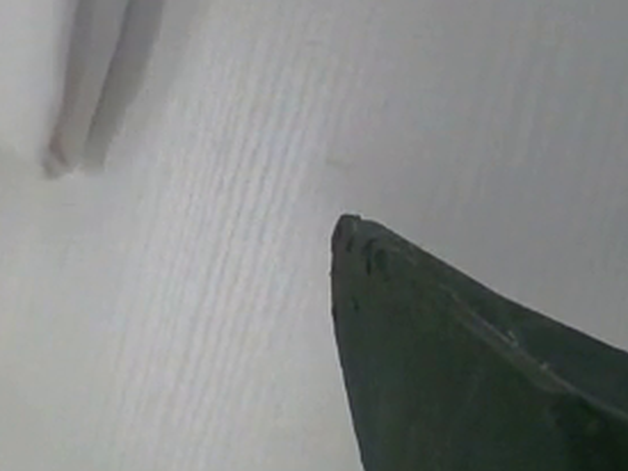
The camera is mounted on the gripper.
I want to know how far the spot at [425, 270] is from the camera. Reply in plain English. From where the picture was taken, the spot at [425, 270] is about 124 millimetres away.
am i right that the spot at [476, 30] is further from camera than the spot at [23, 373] No.
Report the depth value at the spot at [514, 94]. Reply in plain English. Relative to the camera, the spot at [514, 94] sits at a depth of 234 millimetres.
